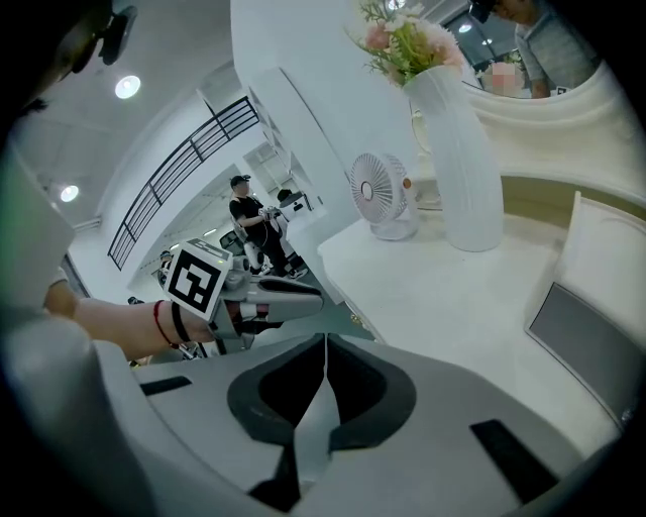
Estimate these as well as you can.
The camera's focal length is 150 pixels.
- For the log: distance between the point at (449, 304) and the point at (289, 360), in centimetres? Digits only.
= 17.9
- Say the depth of the point at (378, 134). Give it in centimetres. Digits only.
= 48.7
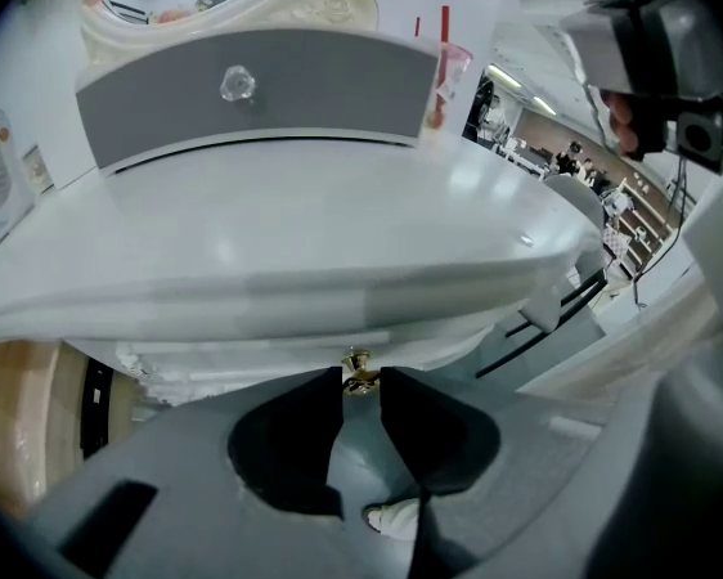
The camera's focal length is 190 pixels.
- For the log: distance between the point at (525, 242) and the point at (508, 330), in centimetres? Digits only.
= 117.2
- Say the depth of the point at (459, 167). Give it in centimetres. Digits only.
= 11.2
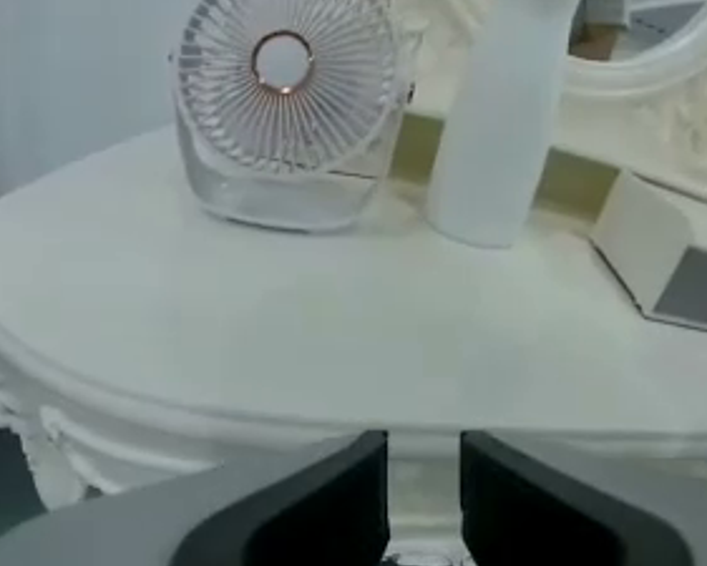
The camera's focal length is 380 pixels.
- For the log: distance between the point at (189, 509) and the point at (559, 202), in centimetres? Digits only.
= 45.1
- Say the depth of the round fan @ (280, 91). Give it in centimetres. Digits only.
= 22.3
